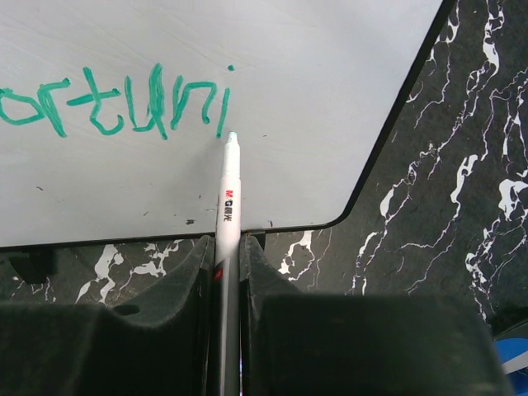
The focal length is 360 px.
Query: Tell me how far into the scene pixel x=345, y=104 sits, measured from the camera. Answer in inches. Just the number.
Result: 7.4
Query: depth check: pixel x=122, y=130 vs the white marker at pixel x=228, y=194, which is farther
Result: pixel x=122, y=130
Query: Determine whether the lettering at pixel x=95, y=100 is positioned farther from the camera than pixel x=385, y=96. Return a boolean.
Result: false
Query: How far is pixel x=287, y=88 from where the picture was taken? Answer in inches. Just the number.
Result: 6.9
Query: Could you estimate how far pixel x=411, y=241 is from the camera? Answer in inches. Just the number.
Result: 12.8
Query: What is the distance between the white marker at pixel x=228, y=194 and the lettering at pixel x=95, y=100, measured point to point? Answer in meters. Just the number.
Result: 0.079
